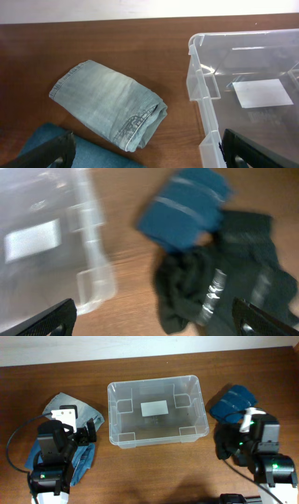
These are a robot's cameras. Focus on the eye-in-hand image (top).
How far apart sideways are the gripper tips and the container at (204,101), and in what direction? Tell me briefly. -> My estimate is 8.4 centimeters to the right.
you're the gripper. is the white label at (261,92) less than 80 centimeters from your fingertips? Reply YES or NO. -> YES
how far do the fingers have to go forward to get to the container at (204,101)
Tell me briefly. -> The container at (204,101) is 12.6 centimeters ahead.
